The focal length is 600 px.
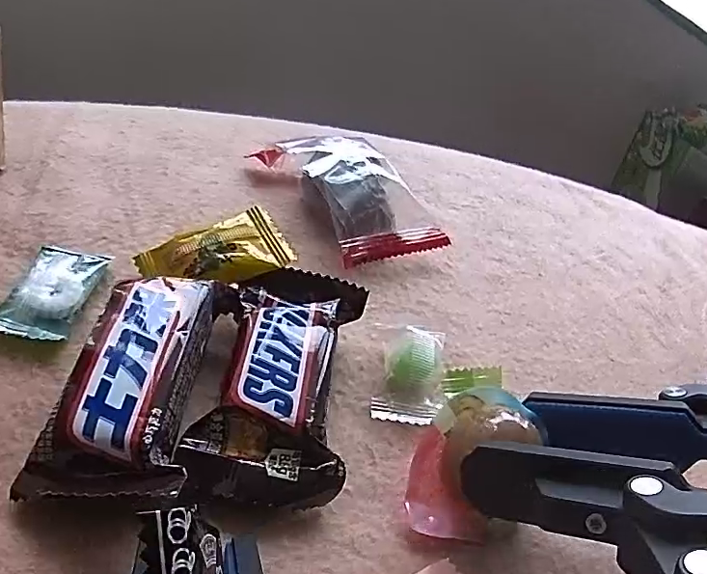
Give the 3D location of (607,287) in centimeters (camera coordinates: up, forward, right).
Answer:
(0.5, 29.2, 13.4)

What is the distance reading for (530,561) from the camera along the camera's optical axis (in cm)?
14.7

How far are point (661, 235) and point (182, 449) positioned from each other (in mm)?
383

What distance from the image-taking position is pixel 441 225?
27.6 cm

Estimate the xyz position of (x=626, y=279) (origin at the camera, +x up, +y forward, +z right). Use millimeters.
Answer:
(11, 311, 155)

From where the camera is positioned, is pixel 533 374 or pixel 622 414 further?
pixel 533 374

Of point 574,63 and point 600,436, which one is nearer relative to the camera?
point 600,436

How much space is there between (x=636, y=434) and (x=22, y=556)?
0.505 ft

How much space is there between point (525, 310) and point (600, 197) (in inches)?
7.77

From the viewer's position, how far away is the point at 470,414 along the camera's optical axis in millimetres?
155

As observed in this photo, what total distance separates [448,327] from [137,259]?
0.112 meters

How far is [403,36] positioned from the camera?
0.735m

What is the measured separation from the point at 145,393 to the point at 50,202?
0.119 metres

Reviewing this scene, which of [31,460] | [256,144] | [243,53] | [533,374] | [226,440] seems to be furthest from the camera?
[243,53]

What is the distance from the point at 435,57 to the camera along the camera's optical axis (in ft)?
2.513

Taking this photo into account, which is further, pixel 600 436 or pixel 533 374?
pixel 533 374

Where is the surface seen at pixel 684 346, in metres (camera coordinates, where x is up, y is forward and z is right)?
(-0.022, 0.282, 0.179)

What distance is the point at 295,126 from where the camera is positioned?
12.49 inches

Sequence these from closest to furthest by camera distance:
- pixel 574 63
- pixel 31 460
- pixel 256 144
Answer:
pixel 31 460, pixel 256 144, pixel 574 63

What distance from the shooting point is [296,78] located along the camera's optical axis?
0.735m

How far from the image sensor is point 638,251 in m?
0.348

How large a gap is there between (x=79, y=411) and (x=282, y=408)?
48mm

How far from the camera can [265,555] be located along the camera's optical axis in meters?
0.124
